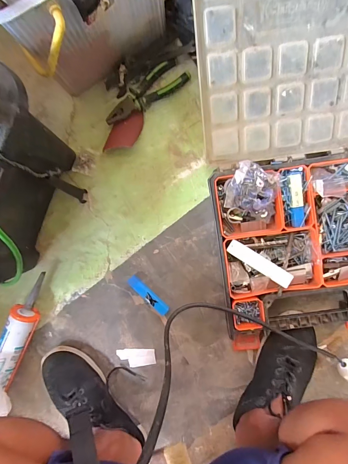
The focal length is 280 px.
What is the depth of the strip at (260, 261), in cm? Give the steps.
Opposite edges: (228, 244), (290, 283)
Real size across the line of sight ≈ 12.8 cm
Apparent size = sqrt((290 - 228)^2 + (283 - 244)^2) = 73 px
Distance = focal length * real size / apparent size = 280 * 12.8 / 73 = 49.1 cm
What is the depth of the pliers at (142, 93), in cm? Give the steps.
Opposite edges: (107, 124), (187, 71)
Real size across the line of sight ≈ 18.0 cm
Apparent size = sqrt((187 - 107)^2 + (124 - 71)^2) = 96 px
Distance = focal length * real size / apparent size = 280 * 18.0 / 96 = 52.5 cm
